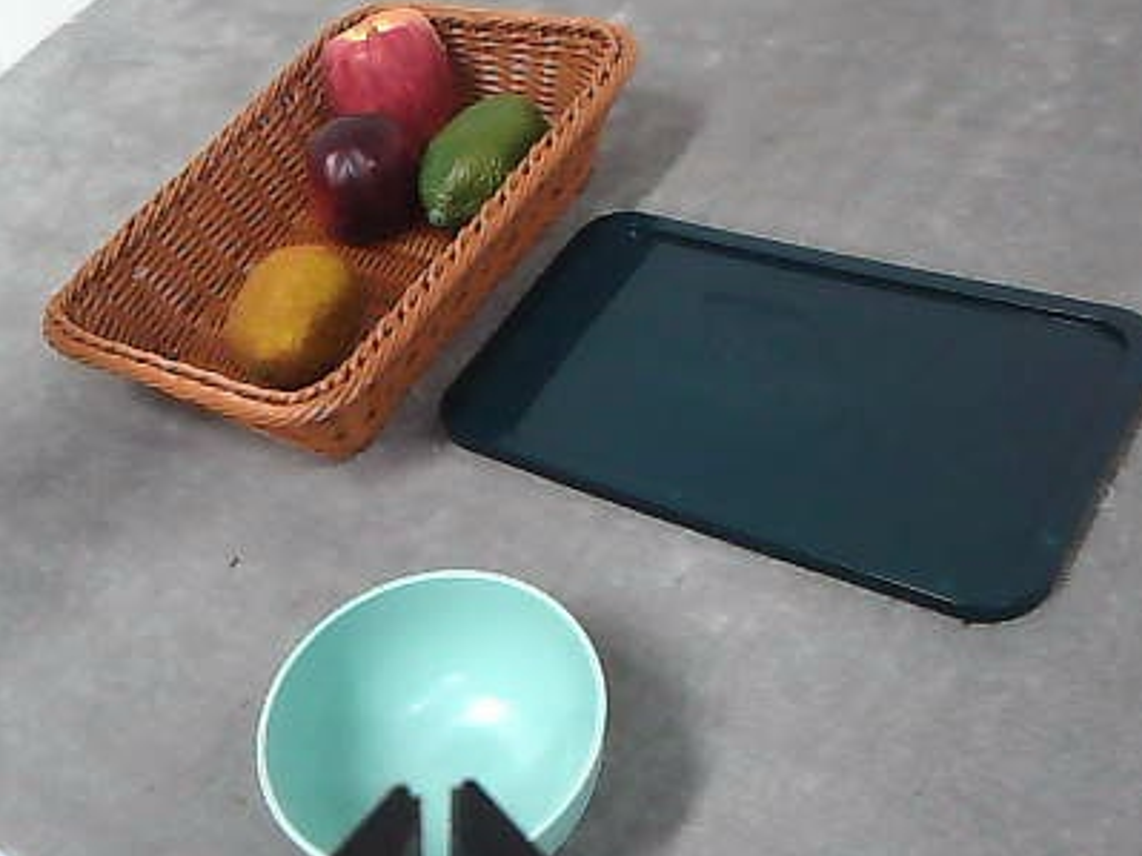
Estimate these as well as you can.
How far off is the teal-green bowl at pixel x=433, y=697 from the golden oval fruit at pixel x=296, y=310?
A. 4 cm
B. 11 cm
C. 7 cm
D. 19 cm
D. 19 cm
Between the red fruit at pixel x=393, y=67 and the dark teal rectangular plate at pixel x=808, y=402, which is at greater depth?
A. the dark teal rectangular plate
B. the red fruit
B. the red fruit
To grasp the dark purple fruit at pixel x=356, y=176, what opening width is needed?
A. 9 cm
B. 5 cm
B. 5 cm
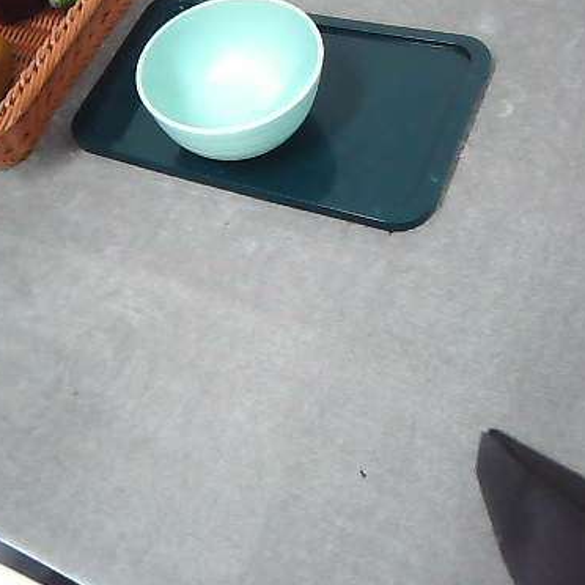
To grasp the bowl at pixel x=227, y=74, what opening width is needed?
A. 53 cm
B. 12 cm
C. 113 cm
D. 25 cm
B. 12 cm
